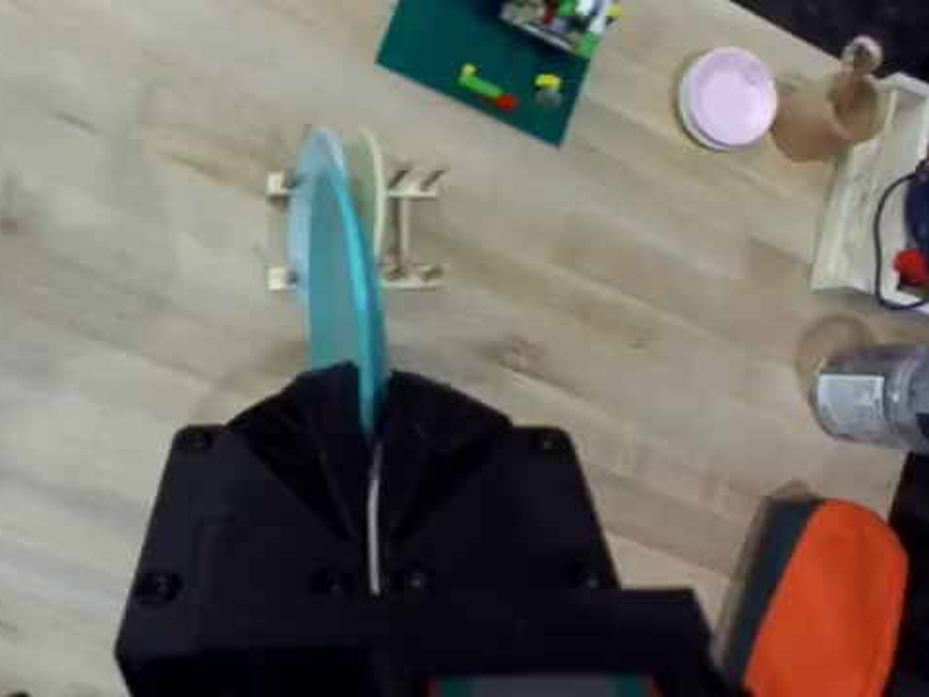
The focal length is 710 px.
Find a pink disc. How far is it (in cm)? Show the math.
Position in the image: (730, 97)
Edges: (693, 66), (768, 125)
Span in the image = sqrt((768 - 693)**2 + (125 - 66)**2) = 95 px
Actual span ~ 8.0 cm
Distance = focal length * actual span / span in the image = 710 * 8.0 / 95 = 59.8 cm
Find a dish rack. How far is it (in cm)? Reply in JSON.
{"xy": [405, 246], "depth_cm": 52.9}
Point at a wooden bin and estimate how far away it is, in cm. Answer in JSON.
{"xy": [873, 184], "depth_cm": 59.2}
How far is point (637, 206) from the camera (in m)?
0.58
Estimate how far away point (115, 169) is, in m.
0.50
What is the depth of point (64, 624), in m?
0.48
